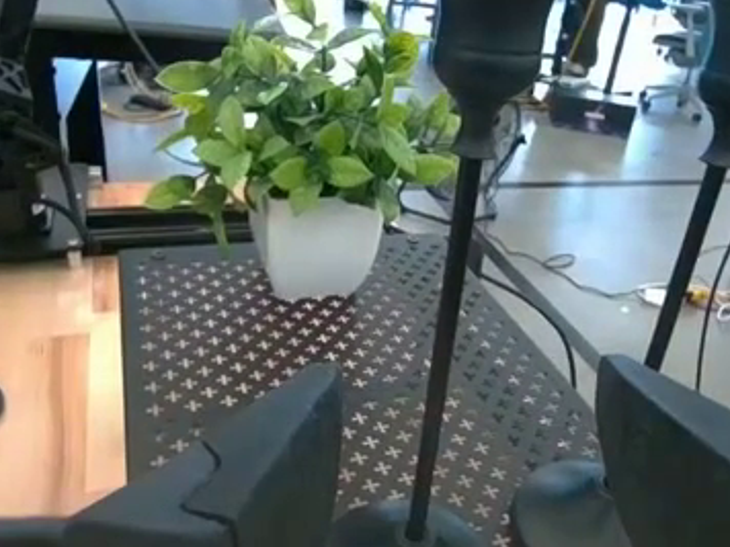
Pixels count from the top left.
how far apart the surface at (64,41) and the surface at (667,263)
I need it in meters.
2.432

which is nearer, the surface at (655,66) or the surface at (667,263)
surface at (667,263)

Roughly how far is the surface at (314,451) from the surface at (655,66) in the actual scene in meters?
5.610

